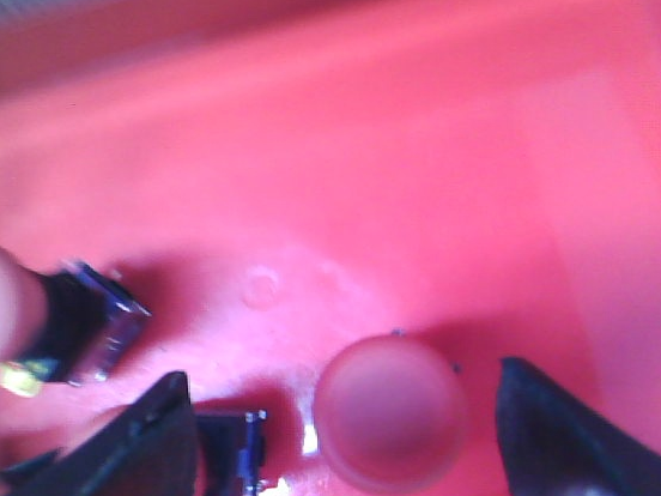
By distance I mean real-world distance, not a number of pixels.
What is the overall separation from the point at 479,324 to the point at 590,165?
0.072 meters

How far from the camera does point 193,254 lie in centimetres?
23.1

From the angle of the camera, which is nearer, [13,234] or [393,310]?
[393,310]

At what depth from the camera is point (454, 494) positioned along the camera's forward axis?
0.206 m

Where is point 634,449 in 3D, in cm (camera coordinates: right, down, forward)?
(4.1, 2.7, 8.0)

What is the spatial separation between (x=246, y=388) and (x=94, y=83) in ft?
0.464

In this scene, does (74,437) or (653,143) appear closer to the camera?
(74,437)

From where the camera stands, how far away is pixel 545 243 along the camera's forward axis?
21.5 cm

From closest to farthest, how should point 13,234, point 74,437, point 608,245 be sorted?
point 74,437 < point 608,245 < point 13,234

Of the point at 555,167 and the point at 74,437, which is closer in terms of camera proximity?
the point at 74,437

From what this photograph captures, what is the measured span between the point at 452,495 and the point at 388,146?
0.129m

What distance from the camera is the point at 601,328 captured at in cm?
20.7

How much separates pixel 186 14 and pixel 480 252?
5.77 inches

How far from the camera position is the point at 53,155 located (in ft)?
0.808

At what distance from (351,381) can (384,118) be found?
12.3 centimetres

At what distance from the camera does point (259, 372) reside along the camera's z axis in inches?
8.62

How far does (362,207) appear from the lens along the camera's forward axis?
226mm

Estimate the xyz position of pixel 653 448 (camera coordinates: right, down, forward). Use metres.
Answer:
(0.108, 0.067, 0.198)

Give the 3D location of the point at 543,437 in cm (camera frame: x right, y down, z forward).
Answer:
(3.3, 3.0, 9.2)

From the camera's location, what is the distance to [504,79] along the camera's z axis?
0.750 ft

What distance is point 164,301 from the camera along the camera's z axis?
228 mm

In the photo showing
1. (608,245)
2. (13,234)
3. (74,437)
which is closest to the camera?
(74,437)

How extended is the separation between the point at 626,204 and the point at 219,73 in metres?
0.165
